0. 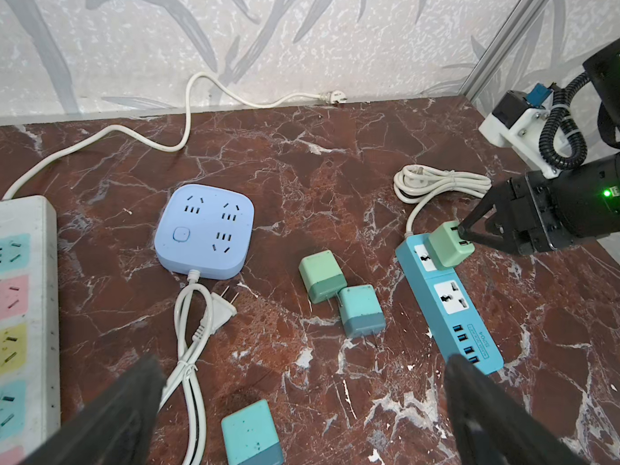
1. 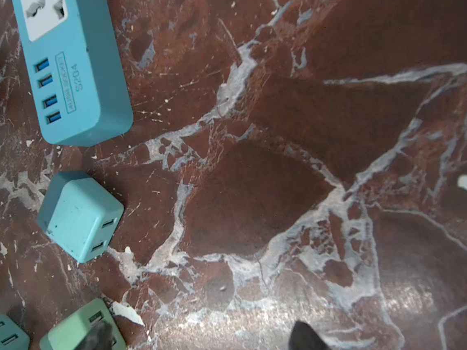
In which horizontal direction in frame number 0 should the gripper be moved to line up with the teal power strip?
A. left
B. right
B
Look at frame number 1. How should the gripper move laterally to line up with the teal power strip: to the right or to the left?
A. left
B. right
A
